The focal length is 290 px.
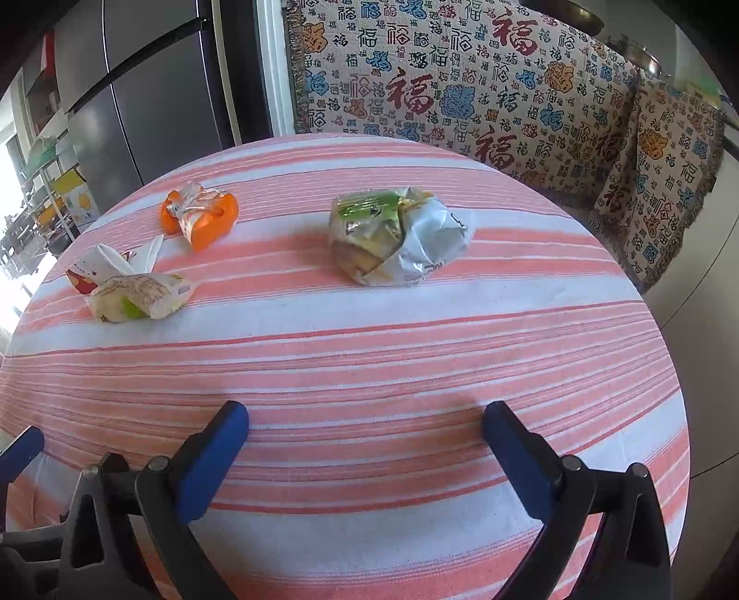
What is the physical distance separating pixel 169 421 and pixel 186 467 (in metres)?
0.053

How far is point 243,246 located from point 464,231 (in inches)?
5.33

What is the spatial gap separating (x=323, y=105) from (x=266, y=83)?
0.171 metres

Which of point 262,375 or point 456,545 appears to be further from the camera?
point 262,375

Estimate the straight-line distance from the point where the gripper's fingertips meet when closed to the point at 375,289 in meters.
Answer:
0.056

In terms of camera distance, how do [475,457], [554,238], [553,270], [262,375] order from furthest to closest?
1. [554,238]
2. [553,270]
3. [262,375]
4. [475,457]

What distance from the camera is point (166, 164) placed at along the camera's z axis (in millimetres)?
717

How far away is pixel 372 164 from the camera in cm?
25.1

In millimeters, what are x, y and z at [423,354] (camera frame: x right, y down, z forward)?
(27, 16, 127)

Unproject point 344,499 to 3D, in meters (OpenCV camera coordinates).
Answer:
(-0.007, 0.066, 0.089)

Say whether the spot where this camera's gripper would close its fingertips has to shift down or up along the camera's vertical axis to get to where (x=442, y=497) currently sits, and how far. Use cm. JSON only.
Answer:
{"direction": "down", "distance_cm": 3.1}

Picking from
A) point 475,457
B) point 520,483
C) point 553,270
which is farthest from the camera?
point 553,270

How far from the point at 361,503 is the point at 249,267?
139 mm

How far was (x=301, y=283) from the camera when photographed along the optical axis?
0.497 ft

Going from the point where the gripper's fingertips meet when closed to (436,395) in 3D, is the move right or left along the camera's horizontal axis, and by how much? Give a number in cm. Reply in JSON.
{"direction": "right", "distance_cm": 2.9}

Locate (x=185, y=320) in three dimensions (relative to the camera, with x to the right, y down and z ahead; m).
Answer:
(-0.098, 0.001, 0.134)

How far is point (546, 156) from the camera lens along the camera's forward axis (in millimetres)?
608

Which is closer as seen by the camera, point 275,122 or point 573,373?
point 573,373

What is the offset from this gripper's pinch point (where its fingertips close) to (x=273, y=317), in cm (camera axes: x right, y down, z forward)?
(-4.7, -3.7, 0.8)

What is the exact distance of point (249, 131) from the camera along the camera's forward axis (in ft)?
2.054

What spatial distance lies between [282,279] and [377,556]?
0.141 m

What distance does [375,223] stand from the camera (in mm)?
124

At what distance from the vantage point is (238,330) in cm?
13.2

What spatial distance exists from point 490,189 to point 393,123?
56.8cm

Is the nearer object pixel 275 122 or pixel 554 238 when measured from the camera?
pixel 554 238

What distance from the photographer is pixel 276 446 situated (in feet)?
0.329

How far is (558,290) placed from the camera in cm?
15.4
